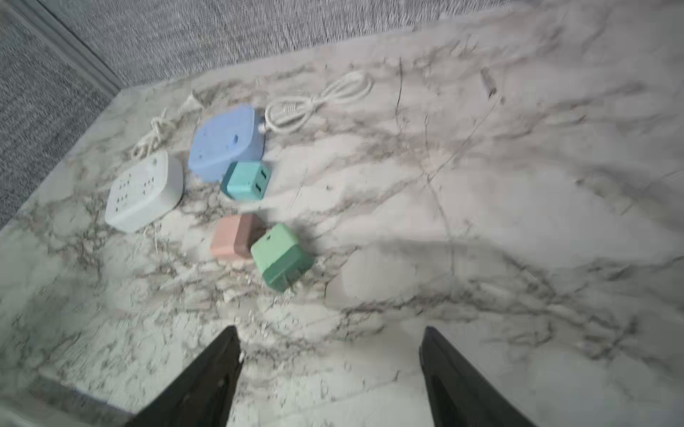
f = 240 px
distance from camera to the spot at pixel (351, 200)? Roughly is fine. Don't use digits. twenty-five centimetres
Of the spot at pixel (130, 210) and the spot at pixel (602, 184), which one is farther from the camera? the spot at pixel (130, 210)
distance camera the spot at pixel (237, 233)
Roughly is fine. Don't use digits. twenty-three centimetres
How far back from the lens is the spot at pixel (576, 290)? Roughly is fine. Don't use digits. sixteen centimetres
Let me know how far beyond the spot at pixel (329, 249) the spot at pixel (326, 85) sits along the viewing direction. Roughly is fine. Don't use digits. thirteen centimetres
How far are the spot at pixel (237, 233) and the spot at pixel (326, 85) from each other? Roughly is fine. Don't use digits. twenty-four centimetres
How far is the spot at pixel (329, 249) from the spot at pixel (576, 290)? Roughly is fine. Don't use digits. eighteen centimetres
